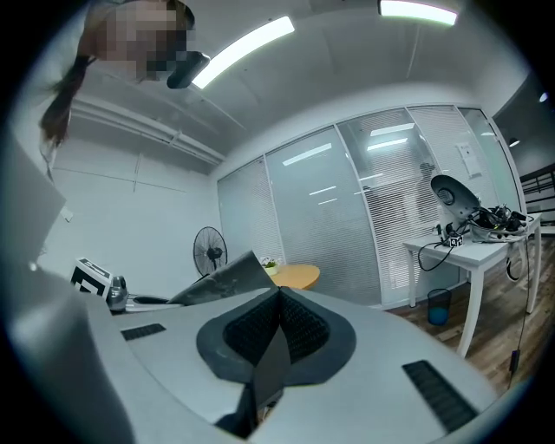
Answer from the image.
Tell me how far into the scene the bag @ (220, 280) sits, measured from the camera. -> 20.8 centimetres
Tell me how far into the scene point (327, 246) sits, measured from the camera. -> 145.5 centimetres
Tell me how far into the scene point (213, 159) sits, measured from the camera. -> 213.5 centimetres
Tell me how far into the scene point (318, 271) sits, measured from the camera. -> 100.5 centimetres
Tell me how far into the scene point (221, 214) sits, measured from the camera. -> 218.3 centimetres
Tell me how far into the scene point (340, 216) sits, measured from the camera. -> 140.7 centimetres
